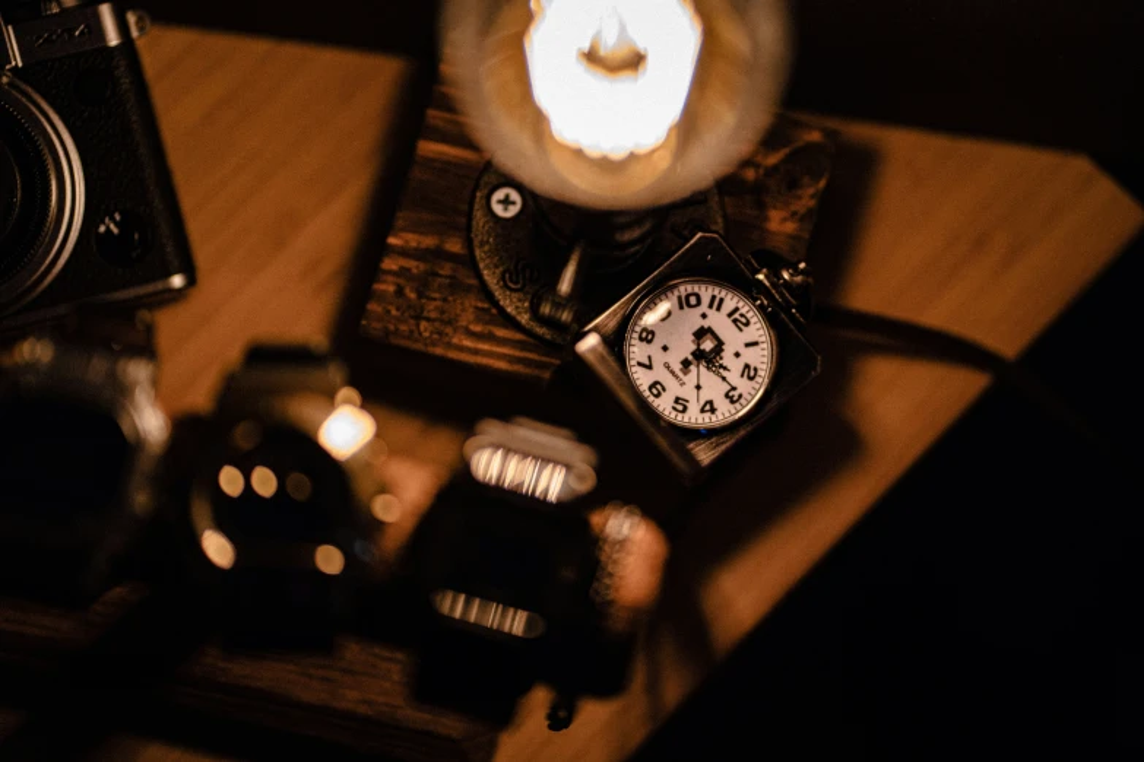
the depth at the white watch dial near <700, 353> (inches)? 11 inches.
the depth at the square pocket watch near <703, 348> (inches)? 11 inches.
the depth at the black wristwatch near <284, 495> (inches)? 10 inches.
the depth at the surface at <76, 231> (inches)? 11 inches.
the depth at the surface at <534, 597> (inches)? 9 inches.
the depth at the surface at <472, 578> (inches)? 9 inches.
